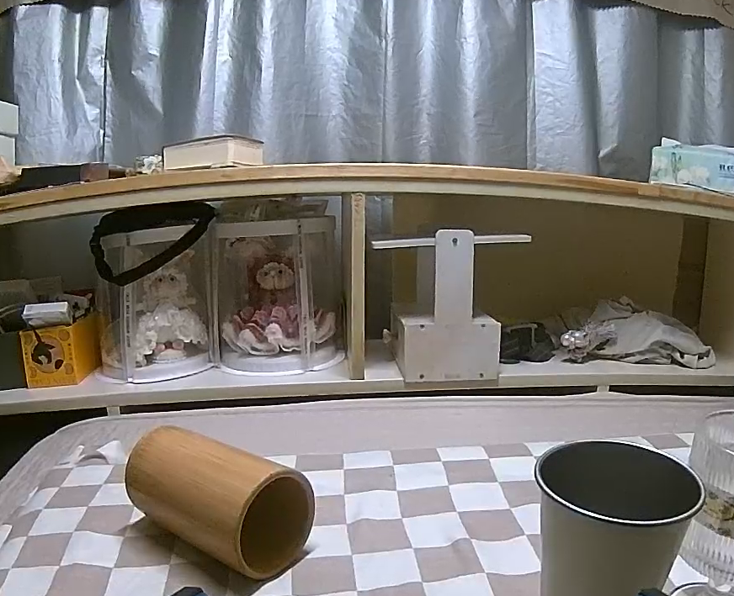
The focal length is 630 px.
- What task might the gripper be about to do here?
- Probably picking up or moving a cup
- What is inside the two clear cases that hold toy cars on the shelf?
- The clear cases hold dressed-up dolls or plush figures, not toy cars.
- Of the spot at pixel (626, 127) and the spot at pixel (52, 387), which sits deeper in the scene? Answer in JSON.
- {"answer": "spot at pixel (626, 127)"}
- Need the farther of the spot at pixel (663, 252) and the bamboo cup at pixel (221, 501) from the camera. Answer in JSON.
- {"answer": "spot at pixel (663, 252)"}
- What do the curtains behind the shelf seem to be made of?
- Shiny silvery fabric
